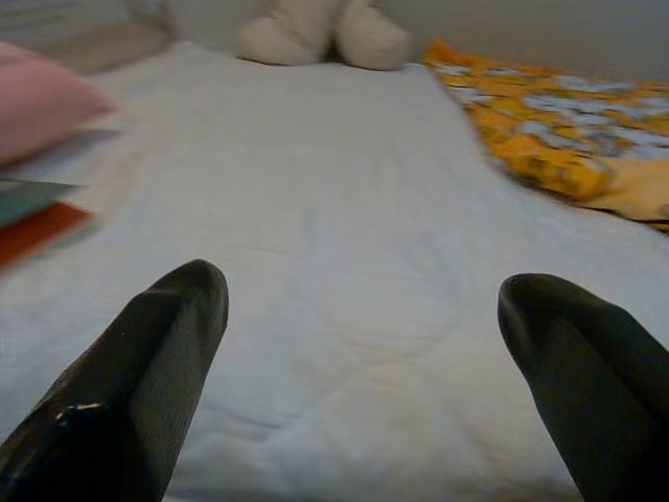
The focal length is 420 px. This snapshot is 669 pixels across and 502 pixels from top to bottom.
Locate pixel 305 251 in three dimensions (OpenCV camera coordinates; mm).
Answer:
(-27, 3, 399)

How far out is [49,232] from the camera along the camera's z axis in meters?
0.373

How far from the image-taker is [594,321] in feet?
0.241

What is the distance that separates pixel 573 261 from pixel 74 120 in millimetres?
596

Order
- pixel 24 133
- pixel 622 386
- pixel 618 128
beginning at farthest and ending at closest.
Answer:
pixel 618 128, pixel 24 133, pixel 622 386

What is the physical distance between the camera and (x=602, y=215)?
48.7 cm

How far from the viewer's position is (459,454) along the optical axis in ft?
0.928

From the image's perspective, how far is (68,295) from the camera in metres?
0.329

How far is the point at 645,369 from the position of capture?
0.062 meters

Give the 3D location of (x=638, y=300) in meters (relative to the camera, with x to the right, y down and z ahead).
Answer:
(0.266, 0.046, 0.369)

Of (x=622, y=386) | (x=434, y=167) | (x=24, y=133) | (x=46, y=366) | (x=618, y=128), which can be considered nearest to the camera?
(x=622, y=386)

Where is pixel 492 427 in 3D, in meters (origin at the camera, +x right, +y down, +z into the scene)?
(0.109, 0.122, 0.289)

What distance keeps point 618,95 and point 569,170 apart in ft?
2.248

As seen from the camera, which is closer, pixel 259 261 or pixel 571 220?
pixel 259 261

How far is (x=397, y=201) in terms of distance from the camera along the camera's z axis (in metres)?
0.498

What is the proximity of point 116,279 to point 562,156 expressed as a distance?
0.544 m

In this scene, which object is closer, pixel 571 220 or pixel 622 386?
pixel 622 386

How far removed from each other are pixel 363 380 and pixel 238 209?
0.778ft

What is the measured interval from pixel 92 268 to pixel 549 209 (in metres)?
0.483

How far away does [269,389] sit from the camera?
0.295m

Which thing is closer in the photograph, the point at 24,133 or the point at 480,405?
the point at 480,405

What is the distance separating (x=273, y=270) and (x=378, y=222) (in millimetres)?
138

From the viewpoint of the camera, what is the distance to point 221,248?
1.285ft
